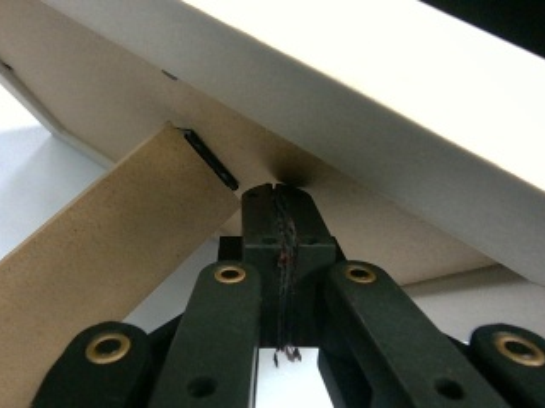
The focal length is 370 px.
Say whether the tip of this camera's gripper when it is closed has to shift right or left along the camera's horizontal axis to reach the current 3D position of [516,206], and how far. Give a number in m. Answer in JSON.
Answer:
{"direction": "right", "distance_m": 0.049}

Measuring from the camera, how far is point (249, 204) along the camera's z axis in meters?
0.10

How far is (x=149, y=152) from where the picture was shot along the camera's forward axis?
0.13m

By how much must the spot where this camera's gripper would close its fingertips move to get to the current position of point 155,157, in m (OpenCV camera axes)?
(-0.042, -0.025, 0.018)

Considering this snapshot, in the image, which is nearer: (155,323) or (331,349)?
(331,349)

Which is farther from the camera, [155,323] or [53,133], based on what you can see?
[53,133]

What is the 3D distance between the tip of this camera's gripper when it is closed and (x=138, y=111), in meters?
0.09

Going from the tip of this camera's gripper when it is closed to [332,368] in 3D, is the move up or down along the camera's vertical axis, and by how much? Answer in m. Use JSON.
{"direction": "down", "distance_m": 0.026}

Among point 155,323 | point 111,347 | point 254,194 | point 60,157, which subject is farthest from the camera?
point 60,157

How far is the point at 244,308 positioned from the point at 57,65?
15.6cm

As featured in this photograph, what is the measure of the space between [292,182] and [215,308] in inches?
2.79

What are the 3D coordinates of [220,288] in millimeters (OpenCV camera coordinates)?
(-10, 16, 69)

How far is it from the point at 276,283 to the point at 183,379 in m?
0.04

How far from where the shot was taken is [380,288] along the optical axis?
72 mm

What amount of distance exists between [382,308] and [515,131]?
4.2cm

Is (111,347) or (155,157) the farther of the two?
(155,157)

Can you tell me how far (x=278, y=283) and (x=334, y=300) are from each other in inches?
0.58

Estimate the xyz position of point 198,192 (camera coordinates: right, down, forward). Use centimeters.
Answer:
(-3.2, -0.5, 15.6)

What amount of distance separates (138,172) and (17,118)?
0.655 ft

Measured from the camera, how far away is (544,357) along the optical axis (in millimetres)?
59

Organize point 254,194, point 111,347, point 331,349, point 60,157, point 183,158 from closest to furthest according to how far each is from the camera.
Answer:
point 111,347 < point 331,349 < point 254,194 < point 183,158 < point 60,157

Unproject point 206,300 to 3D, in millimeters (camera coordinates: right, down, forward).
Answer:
(-12, 17, 65)

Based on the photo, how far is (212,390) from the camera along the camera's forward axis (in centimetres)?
4.9

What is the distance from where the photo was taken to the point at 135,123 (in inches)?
6.83

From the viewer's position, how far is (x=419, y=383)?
0.05 metres

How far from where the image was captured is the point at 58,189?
0.760 ft

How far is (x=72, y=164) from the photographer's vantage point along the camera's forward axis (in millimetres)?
247
